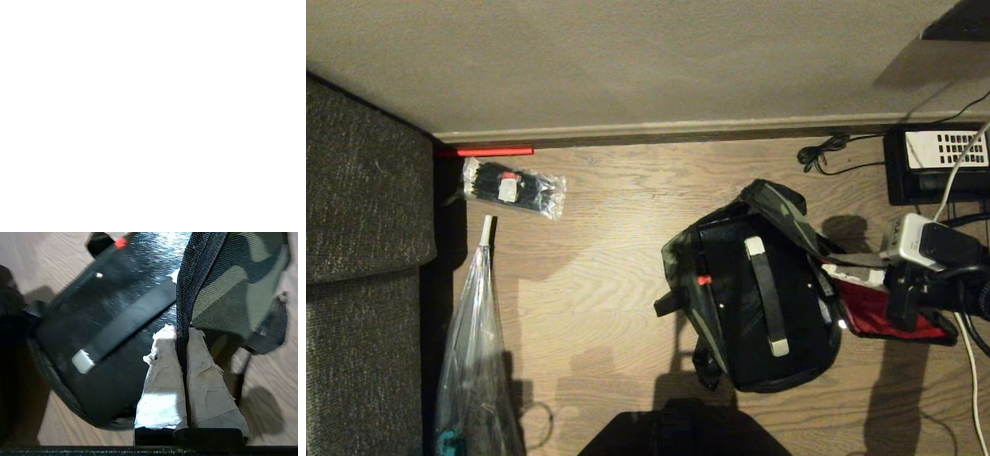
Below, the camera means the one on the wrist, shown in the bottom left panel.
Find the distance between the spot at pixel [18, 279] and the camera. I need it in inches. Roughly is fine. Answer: 20
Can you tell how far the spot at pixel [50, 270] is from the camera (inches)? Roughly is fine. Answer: 19
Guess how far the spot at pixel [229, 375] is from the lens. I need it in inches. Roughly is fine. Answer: 15
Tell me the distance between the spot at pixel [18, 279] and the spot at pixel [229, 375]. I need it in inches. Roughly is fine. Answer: 21
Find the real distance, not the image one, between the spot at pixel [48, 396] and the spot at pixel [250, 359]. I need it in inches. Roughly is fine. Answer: 18
